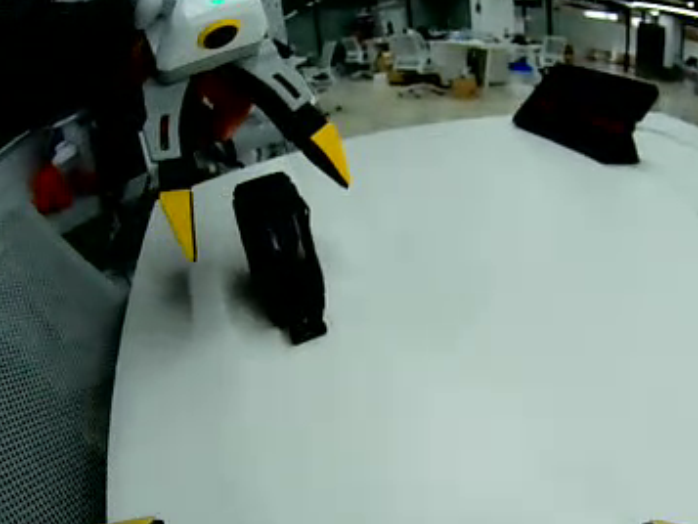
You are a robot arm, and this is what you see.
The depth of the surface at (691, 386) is 169 mm.
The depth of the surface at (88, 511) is 176 mm.
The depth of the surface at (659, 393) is 171 mm.
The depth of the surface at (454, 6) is 5012 mm.
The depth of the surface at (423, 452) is 175 mm.
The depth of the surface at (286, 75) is 270 mm.
